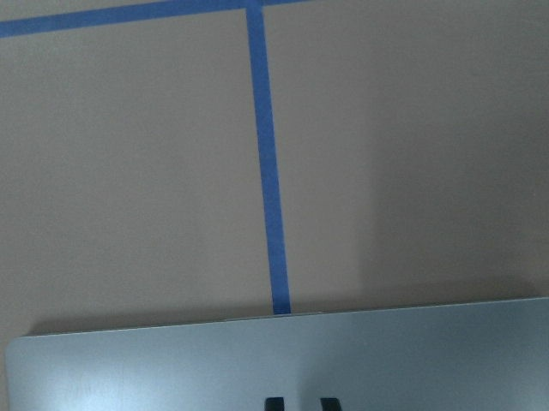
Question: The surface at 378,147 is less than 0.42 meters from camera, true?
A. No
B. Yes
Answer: B. Yes

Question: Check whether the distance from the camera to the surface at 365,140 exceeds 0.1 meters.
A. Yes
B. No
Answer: A. Yes

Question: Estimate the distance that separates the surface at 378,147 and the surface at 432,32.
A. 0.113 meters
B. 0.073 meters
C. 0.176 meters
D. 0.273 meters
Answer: B. 0.073 meters

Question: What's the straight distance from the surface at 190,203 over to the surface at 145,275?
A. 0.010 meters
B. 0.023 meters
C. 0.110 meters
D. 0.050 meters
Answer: D. 0.050 meters

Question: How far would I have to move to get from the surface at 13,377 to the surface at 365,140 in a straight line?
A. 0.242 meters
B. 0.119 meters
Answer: A. 0.242 meters

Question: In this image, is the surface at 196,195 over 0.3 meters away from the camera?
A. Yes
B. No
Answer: B. No

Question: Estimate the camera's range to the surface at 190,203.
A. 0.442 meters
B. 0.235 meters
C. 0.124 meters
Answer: B. 0.235 meters

